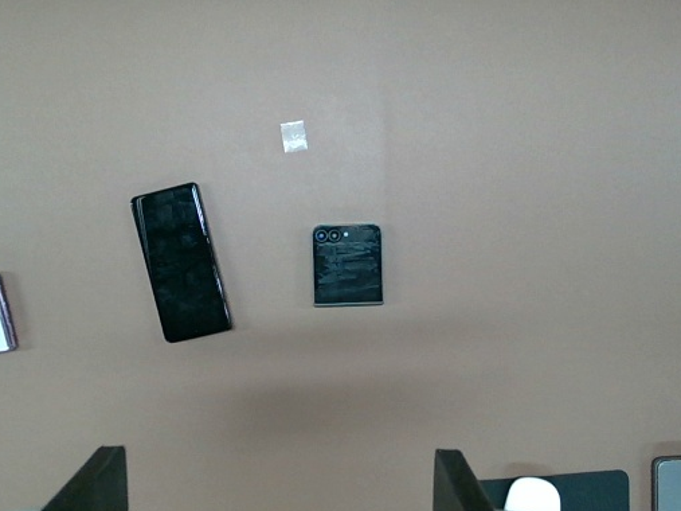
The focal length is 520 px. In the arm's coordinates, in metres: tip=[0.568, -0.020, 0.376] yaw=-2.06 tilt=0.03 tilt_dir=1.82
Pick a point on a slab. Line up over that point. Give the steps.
Slab: pixel (183, 262)
Spot straight below the gripper: (313, 284)
Error right in the image ≈ -0.134 m
Error up in the image ≈ 0.025 m
Image right, in the arm's axes = (cos(yaw), sin(yaw)) = (cos(-2.06), sin(-2.06)) = (-0.470, -0.883)
Image up, in the arm's axes = (-sin(yaw), cos(yaw)) = (0.883, -0.470)
Move = error right * image right + error up * image up = -0.134 * (-0.470, -0.883) + 0.025 * (0.883, -0.470) = (0.085, 0.107) m
New position = tip + move = (0.568, -0.020) + (0.085, 0.107) = (0.653, 0.087) m
Length of the move = sqrt(0.085^2 + 0.107^2) = 0.137 m
Lined up before the move (within 0.02 m)? 0.137 >= 0.02, so no
